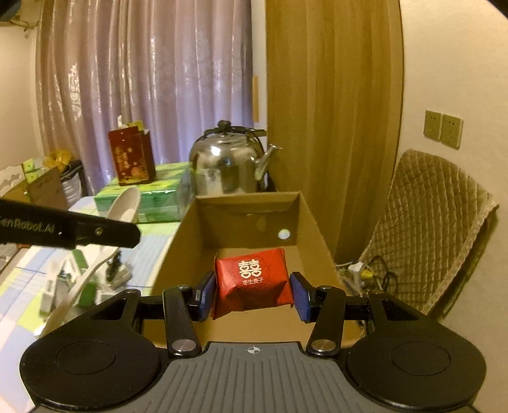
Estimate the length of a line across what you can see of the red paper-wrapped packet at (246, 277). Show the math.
Actual size ≈ 3.3 cm
Edges: (242, 255), (252, 309)
Apparent size = √((252 - 242)² + (309 - 255)²) = 55 px
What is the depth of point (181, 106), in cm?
141.0
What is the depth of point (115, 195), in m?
0.58
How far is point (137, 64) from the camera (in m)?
1.19
